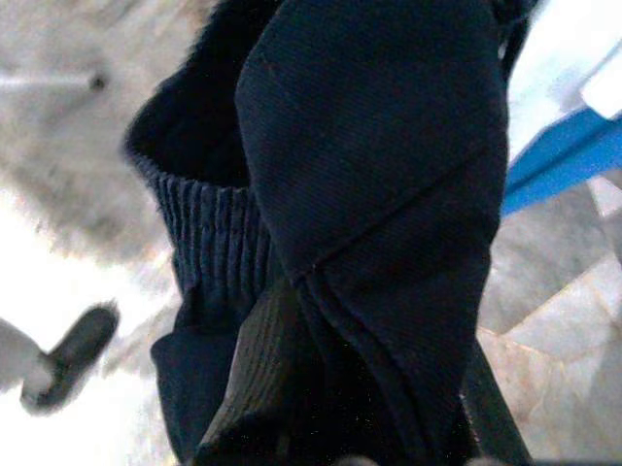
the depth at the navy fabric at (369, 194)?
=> 58 millimetres
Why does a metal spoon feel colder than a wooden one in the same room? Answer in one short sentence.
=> Metal conducts heat away from your hand faster than wood does.
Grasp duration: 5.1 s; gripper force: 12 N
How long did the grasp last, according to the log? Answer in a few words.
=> 5.1 s
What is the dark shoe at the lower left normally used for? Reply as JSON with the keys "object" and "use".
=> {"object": "shoe", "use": "covering and protecting the foot"}
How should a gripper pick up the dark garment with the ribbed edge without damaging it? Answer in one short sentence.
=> Pinch a fold of the cloth gently and lift slowly so that it doesn't snag or stretch.
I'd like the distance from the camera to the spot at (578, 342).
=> 757 millimetres
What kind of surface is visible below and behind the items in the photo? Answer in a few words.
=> A mottled, stone-like floor
